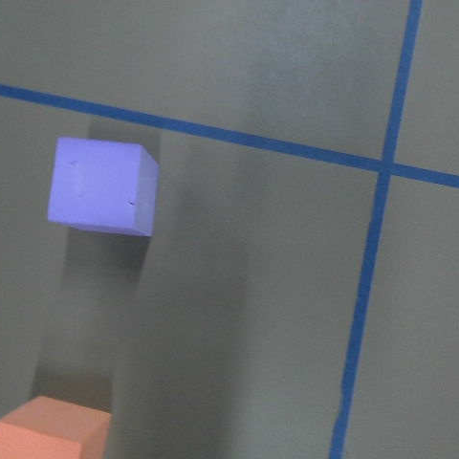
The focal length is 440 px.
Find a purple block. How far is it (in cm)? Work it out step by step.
Location: (104, 181)
Edge pixels: (52, 180), (155, 192)
Size in pixels = √((155 - 52)² + (192 - 180)²) = 104 px
Actual size ≈ 7.7 cm
Depth = focal length · actual size / size in pixels = 440 · 7.7 / 104 = 32.6 cm
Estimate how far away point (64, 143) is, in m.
0.313
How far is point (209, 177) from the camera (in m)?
0.368
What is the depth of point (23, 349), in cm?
35.8
